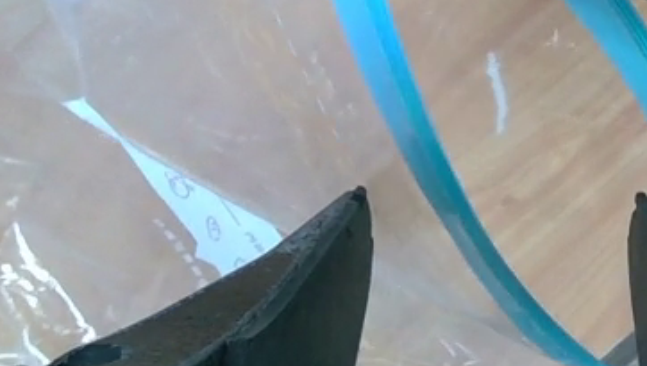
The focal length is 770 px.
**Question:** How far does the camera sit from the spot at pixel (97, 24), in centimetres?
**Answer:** About 34.4 centimetres from the camera.

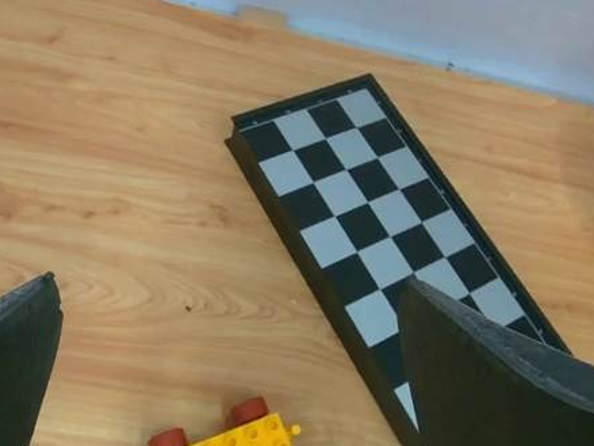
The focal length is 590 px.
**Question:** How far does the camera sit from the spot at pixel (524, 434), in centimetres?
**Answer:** About 9.1 centimetres from the camera.

